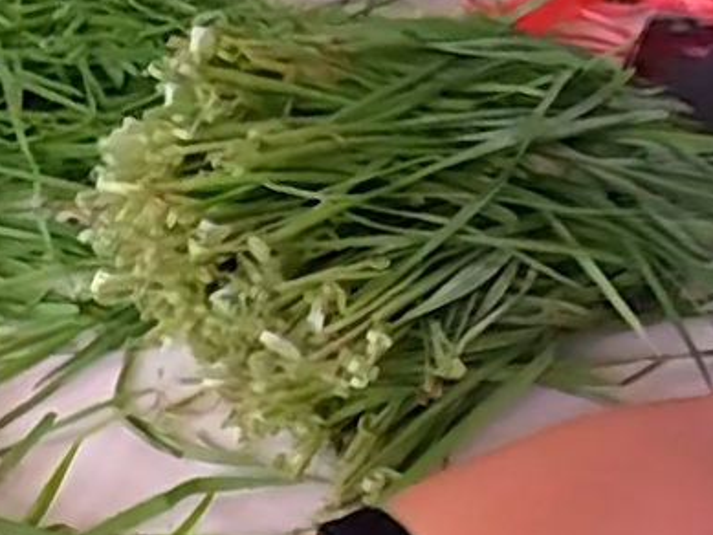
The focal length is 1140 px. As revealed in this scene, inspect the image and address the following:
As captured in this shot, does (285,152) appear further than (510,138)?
No

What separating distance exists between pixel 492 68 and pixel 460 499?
255 millimetres

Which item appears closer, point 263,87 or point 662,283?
point 263,87

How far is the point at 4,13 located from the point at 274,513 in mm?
387

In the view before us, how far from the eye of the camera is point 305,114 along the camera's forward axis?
483 mm

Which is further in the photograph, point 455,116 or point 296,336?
point 455,116

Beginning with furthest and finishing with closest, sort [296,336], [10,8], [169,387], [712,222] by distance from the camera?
[10,8] → [712,222] → [169,387] → [296,336]

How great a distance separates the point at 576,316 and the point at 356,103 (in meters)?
0.132

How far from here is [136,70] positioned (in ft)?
2.230

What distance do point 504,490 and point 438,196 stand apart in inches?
6.84

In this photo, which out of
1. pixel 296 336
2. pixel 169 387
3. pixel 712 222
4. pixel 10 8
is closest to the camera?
pixel 296 336

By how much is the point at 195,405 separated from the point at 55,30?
0.933 feet

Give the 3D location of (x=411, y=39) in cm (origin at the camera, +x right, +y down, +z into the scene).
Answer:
(2.5, -10.2, 52.1)

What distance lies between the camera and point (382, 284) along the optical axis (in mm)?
453

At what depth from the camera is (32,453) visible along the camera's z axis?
0.466 meters

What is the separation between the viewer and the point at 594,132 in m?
0.564

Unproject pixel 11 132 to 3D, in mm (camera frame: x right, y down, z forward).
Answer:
(-190, -74, 635)

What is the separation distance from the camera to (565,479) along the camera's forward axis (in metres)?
0.346

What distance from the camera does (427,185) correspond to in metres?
0.484

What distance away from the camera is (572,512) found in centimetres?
33.5

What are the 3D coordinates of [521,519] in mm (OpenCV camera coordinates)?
(49, 74, 334)

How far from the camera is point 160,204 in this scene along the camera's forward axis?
0.433 metres

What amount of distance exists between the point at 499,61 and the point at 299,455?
0.218m
